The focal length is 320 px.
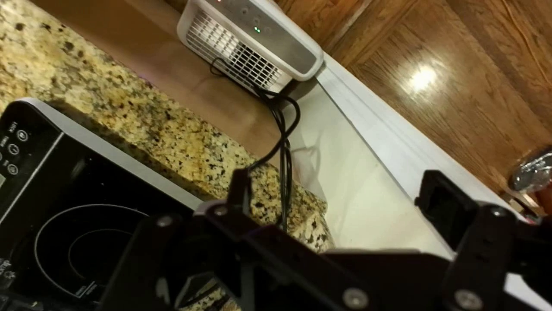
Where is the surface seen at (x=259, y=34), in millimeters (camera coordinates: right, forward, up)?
(-49, 831, 319)

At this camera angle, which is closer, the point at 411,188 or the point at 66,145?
the point at 66,145

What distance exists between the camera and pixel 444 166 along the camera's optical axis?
15.91 inches

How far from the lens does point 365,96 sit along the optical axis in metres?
0.653

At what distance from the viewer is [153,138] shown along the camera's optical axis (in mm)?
452

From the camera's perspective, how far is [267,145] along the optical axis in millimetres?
797

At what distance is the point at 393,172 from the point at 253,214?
23.6 cm

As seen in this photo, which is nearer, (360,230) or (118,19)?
(360,230)

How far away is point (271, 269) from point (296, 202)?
0.457 m

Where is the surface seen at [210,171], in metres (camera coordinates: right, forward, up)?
(-0.104, 0.488, -0.023)

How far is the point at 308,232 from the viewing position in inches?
20.95

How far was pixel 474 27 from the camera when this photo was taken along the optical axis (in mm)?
1345

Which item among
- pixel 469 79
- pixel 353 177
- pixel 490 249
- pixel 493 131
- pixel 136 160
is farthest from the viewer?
pixel 493 131

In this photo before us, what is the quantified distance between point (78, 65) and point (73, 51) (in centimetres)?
1.8

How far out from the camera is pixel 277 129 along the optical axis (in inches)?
36.77

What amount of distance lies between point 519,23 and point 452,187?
5.424 ft

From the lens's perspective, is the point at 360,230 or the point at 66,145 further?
the point at 360,230

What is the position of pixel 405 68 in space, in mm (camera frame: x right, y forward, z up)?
(564, 1400, 390)

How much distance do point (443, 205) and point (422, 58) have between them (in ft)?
4.731

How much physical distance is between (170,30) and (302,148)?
58.8 cm

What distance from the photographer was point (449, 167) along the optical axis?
0.397 metres

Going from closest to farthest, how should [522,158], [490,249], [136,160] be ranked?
[490,249]
[136,160]
[522,158]

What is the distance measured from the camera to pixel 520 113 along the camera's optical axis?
1579mm
